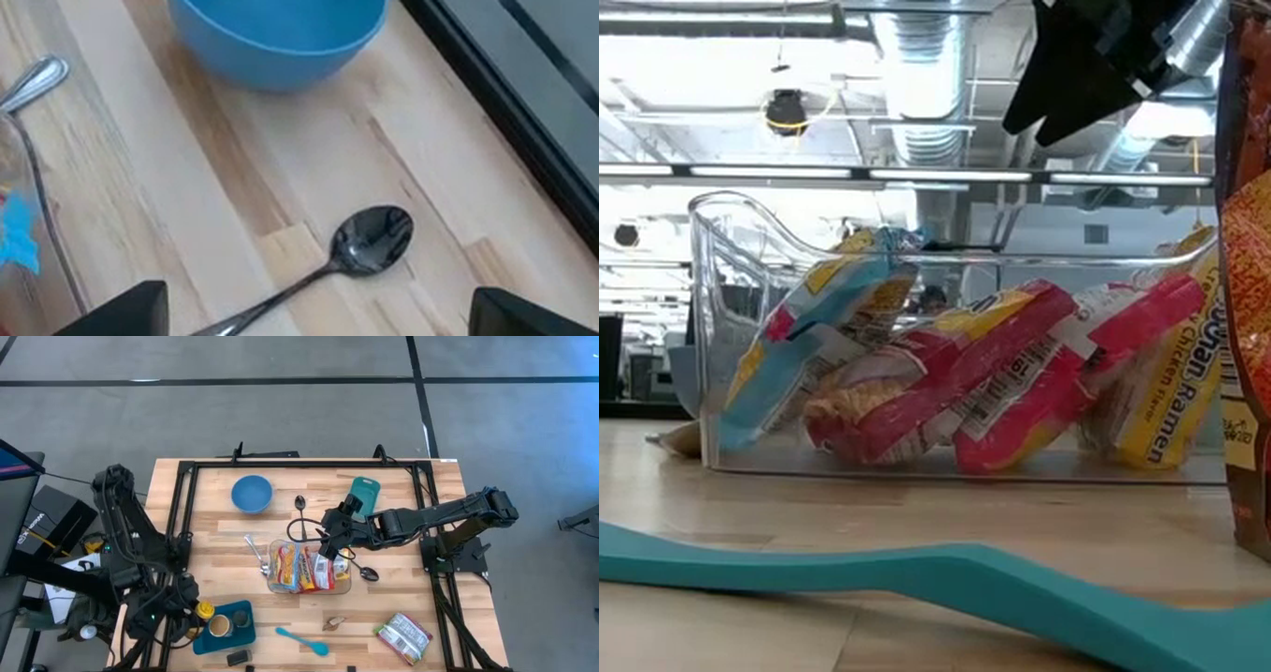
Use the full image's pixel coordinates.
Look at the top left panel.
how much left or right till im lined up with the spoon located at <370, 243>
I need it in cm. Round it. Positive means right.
5

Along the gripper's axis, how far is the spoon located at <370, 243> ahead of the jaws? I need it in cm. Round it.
23

